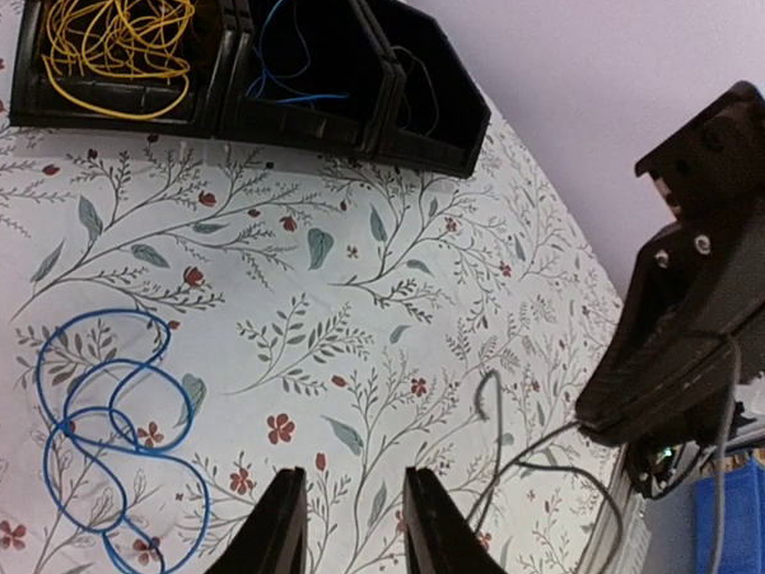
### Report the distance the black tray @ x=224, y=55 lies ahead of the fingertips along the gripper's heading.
That'd be 19 cm.

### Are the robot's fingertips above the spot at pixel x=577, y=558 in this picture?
Yes.

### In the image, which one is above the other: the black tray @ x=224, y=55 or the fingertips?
In the image, the black tray @ x=224, y=55 is above the fingertips.

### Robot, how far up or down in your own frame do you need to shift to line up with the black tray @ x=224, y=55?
About 10 cm up.

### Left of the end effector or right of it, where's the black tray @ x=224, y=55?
I'm going with left.

